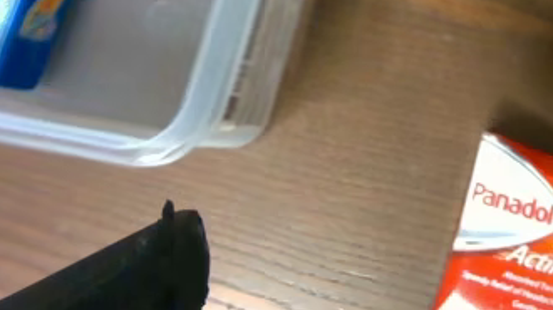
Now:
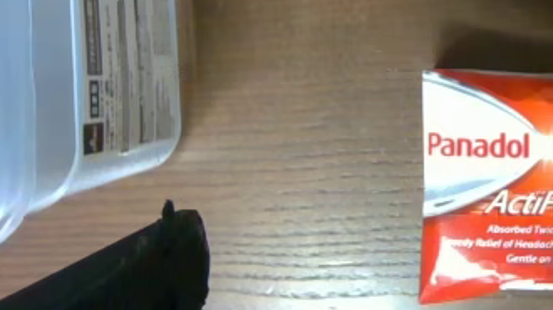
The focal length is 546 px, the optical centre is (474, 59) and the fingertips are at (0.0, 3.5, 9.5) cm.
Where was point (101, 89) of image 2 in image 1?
[246, 72]
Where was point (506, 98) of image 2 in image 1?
[545, 171]
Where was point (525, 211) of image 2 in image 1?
[537, 268]
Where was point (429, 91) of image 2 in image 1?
[485, 149]
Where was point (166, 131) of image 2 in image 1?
[261, 120]
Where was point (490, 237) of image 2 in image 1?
[504, 281]
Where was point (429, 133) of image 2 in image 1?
[477, 182]
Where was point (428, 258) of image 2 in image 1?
[446, 286]
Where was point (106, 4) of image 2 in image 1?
[267, 11]
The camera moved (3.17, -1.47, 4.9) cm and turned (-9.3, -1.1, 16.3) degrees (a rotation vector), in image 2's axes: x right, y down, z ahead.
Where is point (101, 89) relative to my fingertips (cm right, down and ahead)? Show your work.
Match in image 1: (246, 72)
Lens distortion: small
With the camera's turn undone = (246, 72) rotated by (9.3, 1.1, -16.3) degrees = (258, 46)
Shift in x = 258 − 101 = 157 px
Pixels from centre = 258 − 474 = -216 px
Depth = (focal length × move right − pixels from centre × move ahead) ÷ shift = (546 × 3.17 − (-216) × 4.9) ÷ 157 = (1730.82 − (-1058.4)) ÷ 157 = 2789.22 ÷ 157 = 17.8 cm
Right of the camera = (x − centre x) × depth ÷ focal length = (101 − 474) × 17.8 ÷ 546 = -12.2 cm
Down from the camera = (y − centre y) × depth ÷ focal length = (89 − 59) × 17.8 ÷ 546 = 1.0 cm
From the fingertips = (right, down, depth) − fingertips = (-12.2, 1.0, 17.8) − (0.0, 3.5, 9.5) = (-12.2, -2.5, 8.3) cm
If I closed now, would that point be between the fingertips? no
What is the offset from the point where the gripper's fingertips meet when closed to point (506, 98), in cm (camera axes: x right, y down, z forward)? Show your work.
Match in image 1: (545, 171)
Lens distortion: small
With the camera's turn undone = (545, 171) rotated by (9.3, 1.1, -16.3) degrees = (570, 57)
Shift in x = 570 − 506 = 64 px
Pixels from centre = 570 − 474 = 96 px
Depth = (focal length × move right − pixels from centre × move ahead) ÷ shift = (546 × 3.17 − 96 × 4.9) ÷ 64 = (1730.82 − 470.4) ÷ 64 = 1260.42 ÷ 64 = 19.7 cm
Right of the camera = (x − centre x) × depth ÷ focal length = (506 − 474) × 19.7 ÷ 546 = 1.2 cm
Down from the camera = (y − centre y) × depth ÷ focal length = (98 − 59) × 19.7 ÷ 546 = 1.4 cm
From the fingertips = (right, down, depth) − fingertips = (1.2, 1.4, 19.7) − (0.0, 3.5, 9.5) = (1.2, -2.1, 10.2) cm
If I closed now, would that point be between the fingertips? no
